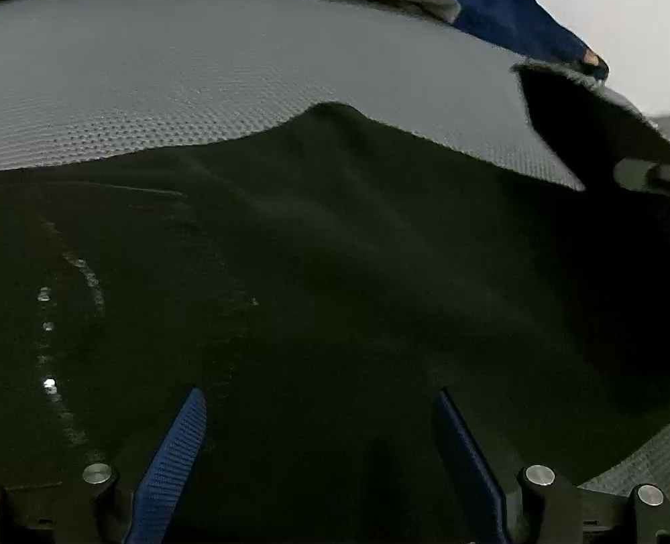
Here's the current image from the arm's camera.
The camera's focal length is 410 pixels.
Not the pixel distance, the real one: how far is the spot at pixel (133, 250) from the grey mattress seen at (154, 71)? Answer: Approx. 18.0 centimeters.
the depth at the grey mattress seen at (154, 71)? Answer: Approx. 25.0 centimeters.
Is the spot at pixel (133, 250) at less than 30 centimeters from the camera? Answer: Yes.
